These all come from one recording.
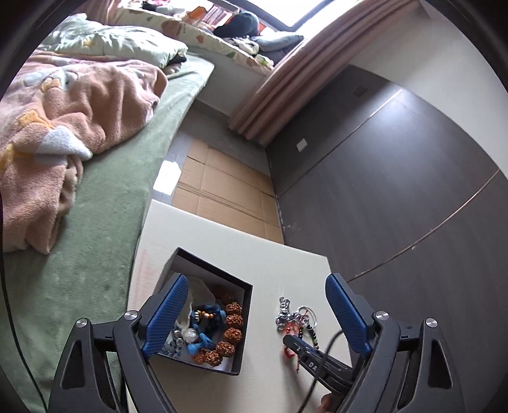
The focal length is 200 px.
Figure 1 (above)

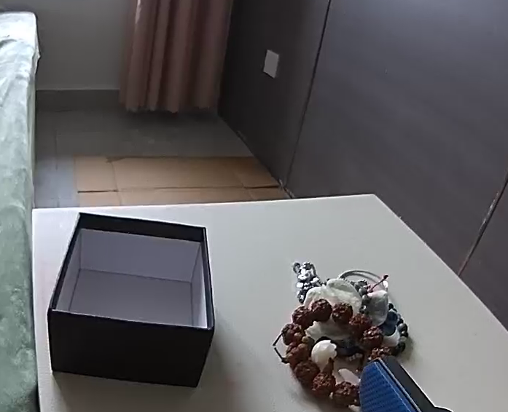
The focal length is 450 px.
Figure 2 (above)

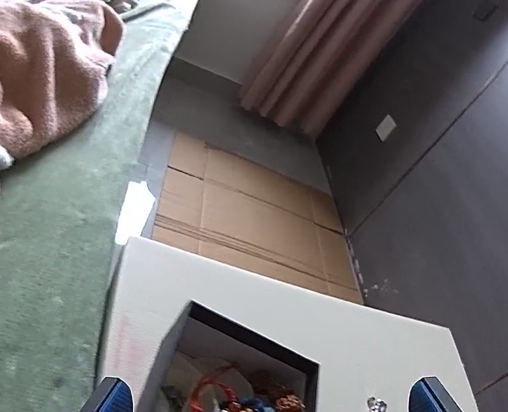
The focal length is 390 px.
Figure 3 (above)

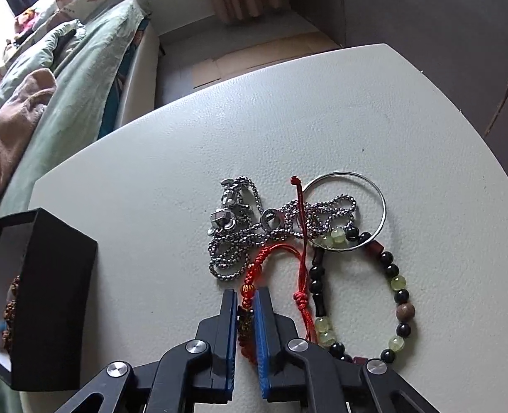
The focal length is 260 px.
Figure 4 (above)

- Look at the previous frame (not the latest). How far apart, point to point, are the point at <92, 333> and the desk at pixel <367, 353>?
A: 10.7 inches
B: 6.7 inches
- A
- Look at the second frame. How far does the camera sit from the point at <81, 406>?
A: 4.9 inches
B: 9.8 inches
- B
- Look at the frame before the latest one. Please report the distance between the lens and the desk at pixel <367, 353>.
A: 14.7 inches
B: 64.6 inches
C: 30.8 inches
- A
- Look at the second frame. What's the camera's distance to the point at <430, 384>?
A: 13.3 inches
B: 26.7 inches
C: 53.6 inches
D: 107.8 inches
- A
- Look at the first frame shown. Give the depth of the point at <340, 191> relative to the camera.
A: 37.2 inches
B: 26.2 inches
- A
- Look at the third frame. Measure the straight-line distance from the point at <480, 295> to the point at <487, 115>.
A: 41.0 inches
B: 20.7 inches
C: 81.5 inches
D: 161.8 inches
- B
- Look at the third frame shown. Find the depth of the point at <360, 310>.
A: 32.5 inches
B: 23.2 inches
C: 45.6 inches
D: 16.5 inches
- D
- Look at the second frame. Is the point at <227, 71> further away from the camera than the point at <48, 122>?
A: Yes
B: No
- A
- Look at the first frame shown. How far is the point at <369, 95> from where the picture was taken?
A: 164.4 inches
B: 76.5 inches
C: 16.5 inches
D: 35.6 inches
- D
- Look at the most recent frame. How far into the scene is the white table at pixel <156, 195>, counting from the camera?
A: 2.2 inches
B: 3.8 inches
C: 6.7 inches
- C
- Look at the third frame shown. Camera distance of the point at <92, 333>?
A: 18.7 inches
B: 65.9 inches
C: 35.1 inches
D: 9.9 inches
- D
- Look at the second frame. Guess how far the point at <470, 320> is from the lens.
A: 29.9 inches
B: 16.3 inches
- B
